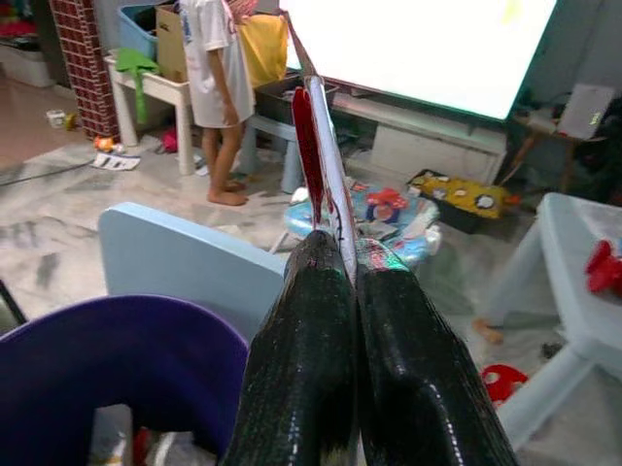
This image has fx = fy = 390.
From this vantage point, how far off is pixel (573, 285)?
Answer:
roughly 72.7cm
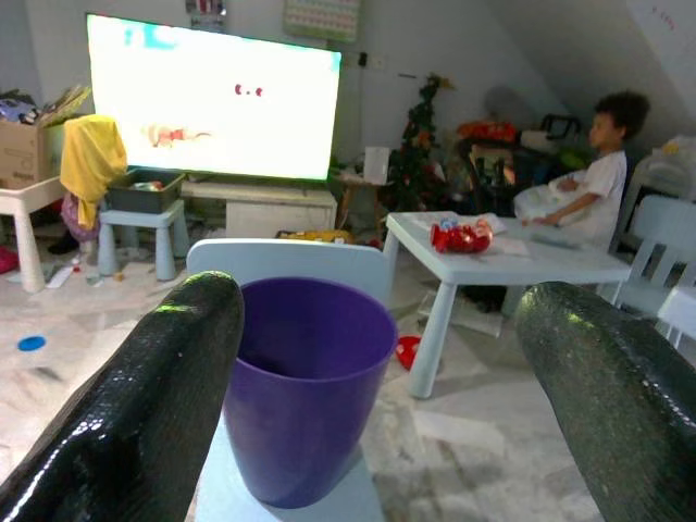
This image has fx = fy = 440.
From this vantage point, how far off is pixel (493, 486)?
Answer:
roughly 118.1cm
